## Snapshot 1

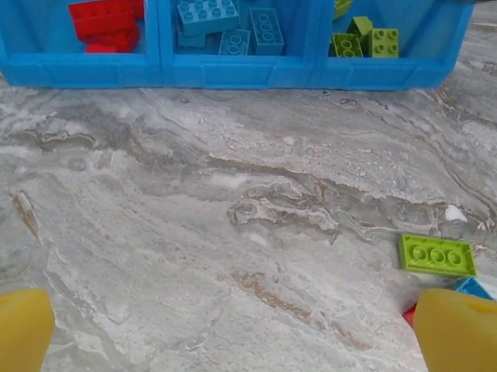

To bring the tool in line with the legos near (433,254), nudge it right.
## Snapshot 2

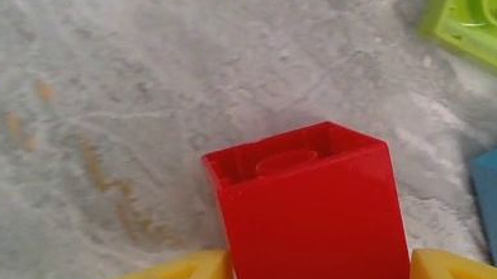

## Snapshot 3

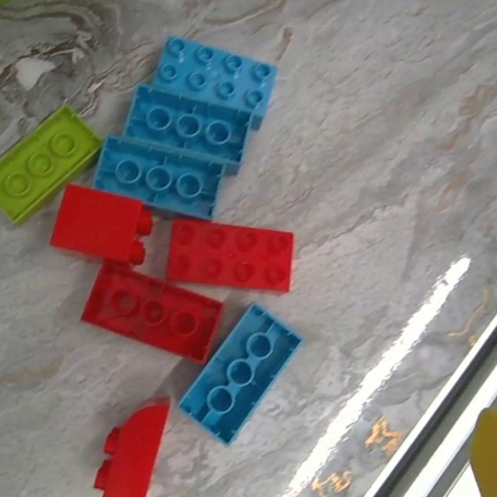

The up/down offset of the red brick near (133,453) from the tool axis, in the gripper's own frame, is 10.6 cm down.
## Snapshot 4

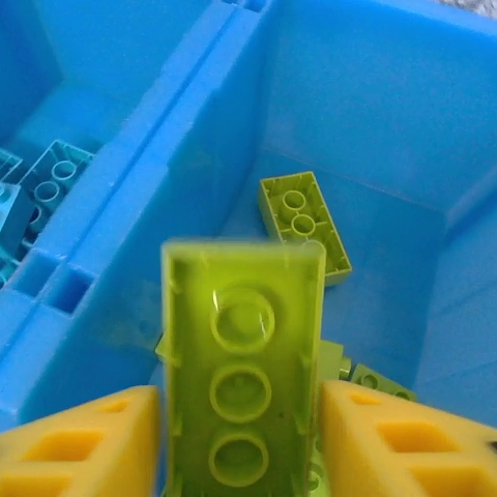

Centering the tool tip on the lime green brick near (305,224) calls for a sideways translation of 3.8 cm to the right.
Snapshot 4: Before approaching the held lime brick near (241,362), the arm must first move 0.0 cm to the right and 1.3 cm up.
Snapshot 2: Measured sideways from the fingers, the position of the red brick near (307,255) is 0.2 cm to the left.
